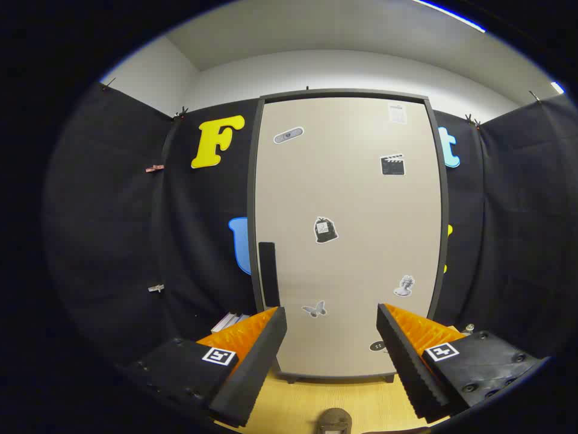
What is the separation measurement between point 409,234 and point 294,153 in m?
0.27

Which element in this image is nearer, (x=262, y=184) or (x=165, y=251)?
(x=262, y=184)

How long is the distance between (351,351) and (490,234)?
36.87 inches

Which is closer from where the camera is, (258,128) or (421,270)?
(421,270)

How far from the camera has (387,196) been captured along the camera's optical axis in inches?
12.12

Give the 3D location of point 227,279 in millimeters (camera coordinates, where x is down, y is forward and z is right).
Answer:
(327, 862, -303)

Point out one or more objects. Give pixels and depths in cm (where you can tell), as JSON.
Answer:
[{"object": "dark upright handle", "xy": [268, 274], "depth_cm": 37.2}, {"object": "shoe cabinet", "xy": [348, 235], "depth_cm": 32.8}, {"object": "pale wooden floor", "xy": [325, 401]}]

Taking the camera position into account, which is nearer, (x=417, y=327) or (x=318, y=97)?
(x=417, y=327)

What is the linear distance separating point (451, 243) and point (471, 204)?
0.866 feet

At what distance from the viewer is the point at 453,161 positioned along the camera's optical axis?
0.68 m

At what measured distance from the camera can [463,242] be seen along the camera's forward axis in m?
0.68

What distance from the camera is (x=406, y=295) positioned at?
29.7 cm

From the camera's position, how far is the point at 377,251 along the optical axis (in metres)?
0.31

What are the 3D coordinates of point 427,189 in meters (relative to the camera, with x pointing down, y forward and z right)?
(-0.060, 0.285, 0.241)

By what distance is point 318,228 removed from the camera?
343 millimetres

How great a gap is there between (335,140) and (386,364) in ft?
2.04

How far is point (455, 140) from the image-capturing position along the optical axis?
682 millimetres

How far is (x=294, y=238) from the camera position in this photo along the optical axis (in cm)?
35.6
